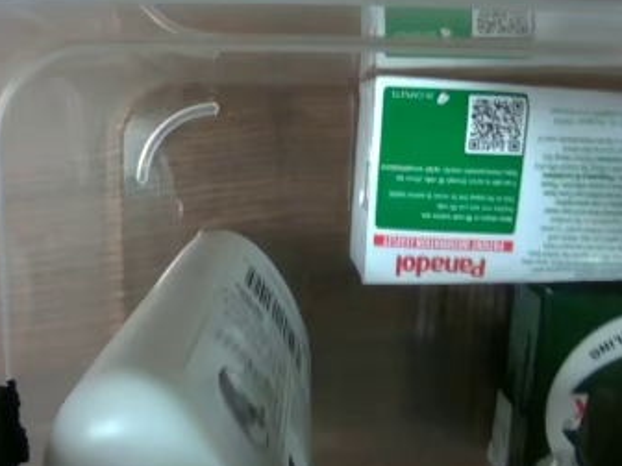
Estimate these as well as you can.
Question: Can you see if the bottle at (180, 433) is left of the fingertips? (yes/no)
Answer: yes

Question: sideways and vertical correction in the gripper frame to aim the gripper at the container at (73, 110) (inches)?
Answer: left 2.5 inches, up 0.9 inches

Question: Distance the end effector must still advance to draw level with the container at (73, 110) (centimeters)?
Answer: 9.3 centimeters

